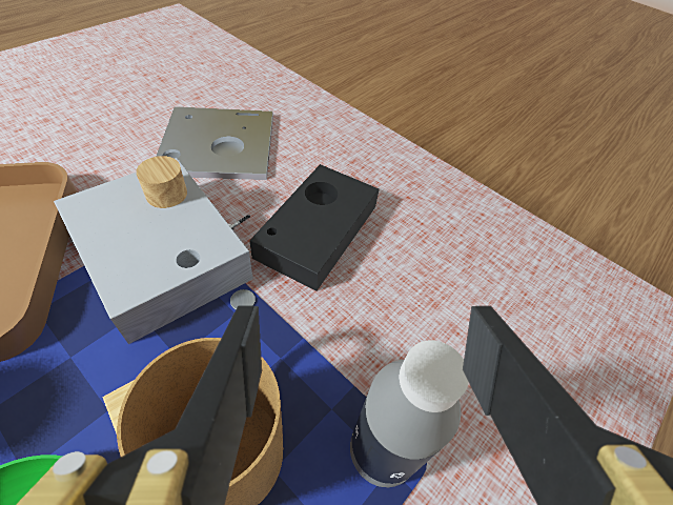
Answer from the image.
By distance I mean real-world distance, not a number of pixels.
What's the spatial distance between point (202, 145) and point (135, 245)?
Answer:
Around 18.8 centimeters
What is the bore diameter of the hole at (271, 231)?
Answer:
Around 1.0 centimeters
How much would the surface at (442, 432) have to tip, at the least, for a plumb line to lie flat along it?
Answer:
Around 23 degrees
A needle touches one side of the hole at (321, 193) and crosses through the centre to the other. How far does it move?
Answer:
Around 3.5 centimeters
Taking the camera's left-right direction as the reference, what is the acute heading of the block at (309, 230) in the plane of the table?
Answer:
Around 61 degrees
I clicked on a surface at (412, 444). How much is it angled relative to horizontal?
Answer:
Around 67 degrees
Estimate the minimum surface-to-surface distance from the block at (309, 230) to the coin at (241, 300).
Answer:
Around 3.3 centimeters
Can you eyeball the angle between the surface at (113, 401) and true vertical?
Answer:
Around 89 degrees
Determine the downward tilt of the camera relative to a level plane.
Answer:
Around 51 degrees
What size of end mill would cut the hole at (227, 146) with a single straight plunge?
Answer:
Around 3.9 centimeters
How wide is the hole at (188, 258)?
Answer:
Around 2.0 centimeters
